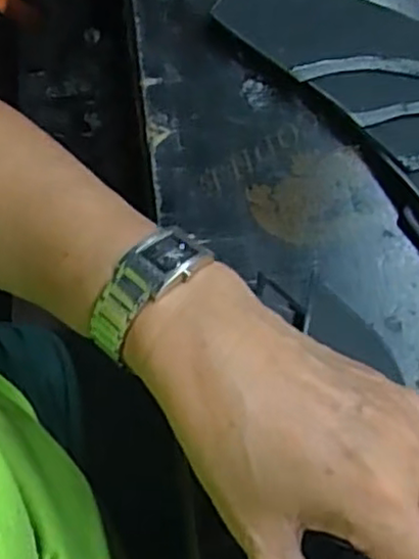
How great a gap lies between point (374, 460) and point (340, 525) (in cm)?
2.4

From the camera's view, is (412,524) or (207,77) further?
(207,77)

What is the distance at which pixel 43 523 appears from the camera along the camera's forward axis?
1.060 ft

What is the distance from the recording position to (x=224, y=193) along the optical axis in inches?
14.68

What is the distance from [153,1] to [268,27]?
0.253ft

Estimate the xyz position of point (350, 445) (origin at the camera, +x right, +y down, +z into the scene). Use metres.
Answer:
(0.047, 0.055, 0.244)

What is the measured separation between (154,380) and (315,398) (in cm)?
5.7

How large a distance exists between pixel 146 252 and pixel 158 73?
176 millimetres

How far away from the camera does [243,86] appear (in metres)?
0.399

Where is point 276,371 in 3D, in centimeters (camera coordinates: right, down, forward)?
(2.3, 3.1, 25.1)

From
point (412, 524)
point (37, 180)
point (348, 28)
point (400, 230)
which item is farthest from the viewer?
point (348, 28)

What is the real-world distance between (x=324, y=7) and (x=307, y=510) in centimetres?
29.6

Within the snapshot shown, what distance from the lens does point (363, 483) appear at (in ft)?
0.790

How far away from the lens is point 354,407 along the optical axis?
25.2 cm

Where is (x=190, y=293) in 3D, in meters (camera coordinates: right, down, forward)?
(-0.007, 0.005, 0.265)

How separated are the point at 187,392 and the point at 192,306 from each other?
0.031 meters

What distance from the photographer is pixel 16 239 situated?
287mm

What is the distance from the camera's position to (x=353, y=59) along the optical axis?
394 mm

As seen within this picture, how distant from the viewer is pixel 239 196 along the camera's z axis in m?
0.373

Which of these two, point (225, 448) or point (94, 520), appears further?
point (94, 520)

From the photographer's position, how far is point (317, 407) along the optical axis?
0.248m

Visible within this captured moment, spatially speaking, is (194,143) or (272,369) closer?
(272,369)

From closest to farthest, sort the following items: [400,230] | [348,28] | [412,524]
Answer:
1. [412,524]
2. [400,230]
3. [348,28]
